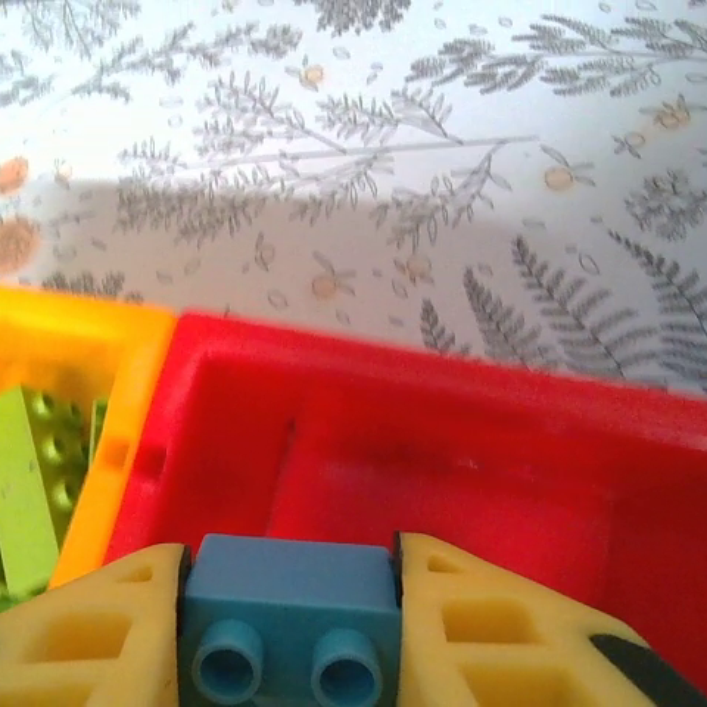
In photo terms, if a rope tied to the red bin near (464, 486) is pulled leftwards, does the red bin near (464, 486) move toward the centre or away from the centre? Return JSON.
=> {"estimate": "toward the centre"}
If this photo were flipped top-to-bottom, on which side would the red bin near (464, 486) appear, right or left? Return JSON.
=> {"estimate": "right"}
